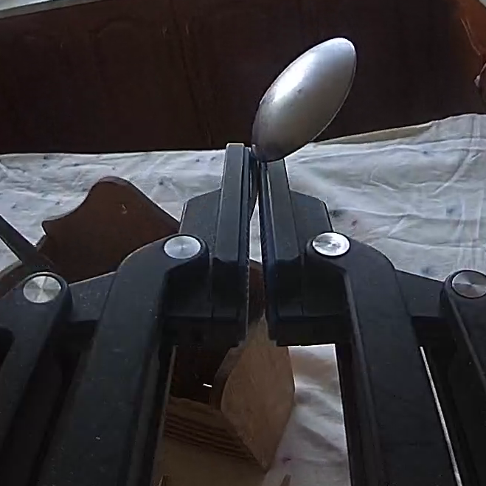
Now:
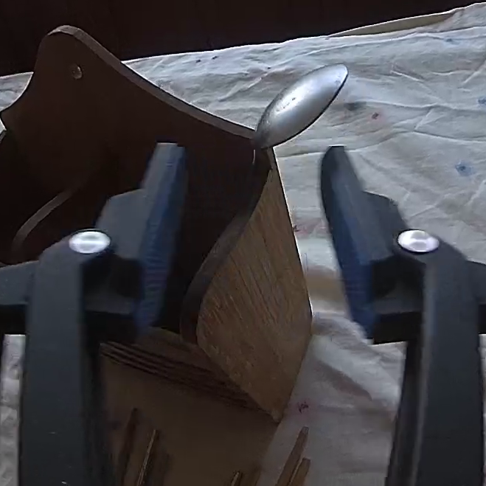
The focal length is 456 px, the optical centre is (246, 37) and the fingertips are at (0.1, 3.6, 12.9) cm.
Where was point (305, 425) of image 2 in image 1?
[288, 473]
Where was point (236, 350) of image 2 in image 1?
[243, 413]
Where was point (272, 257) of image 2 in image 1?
[271, 349]
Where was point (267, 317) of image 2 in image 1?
[262, 389]
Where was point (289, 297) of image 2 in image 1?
[278, 374]
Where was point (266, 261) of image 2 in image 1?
[267, 352]
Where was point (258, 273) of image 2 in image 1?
[261, 361]
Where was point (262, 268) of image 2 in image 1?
[261, 353]
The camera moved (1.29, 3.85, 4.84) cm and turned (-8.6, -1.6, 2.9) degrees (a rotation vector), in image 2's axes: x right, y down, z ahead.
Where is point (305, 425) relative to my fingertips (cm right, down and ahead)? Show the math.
In image 1: (288, 473)
Lens distortion: too large to triangulate
Depth by eye ≈ 15.0 cm
Right of the camera ≈ 2.7 cm
Down from the camera ≈ 17.8 cm
From the fingertips = (right, down, depth) - fingertips = (2.7, 17.8, 15.0) - (0.1, 3.6, 12.9) = (2.6, 14.2, 2.1) cm
Between the fingers? no
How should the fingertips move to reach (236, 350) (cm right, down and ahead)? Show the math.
In image 1: (243, 413)
Lens distortion: too large to triangulate
Depth by eye ≈ 11.4 cm
Right of the camera ≈ -0.3 cm
Down from the camera ≈ 9.5 cm
From the fingertips = (right, down, depth) - fingertips = (-0.3, 9.5, 11.4) - (0.1, 3.6, 12.9) = (-0.4, 5.9, -1.5) cm
Between the fingers? no
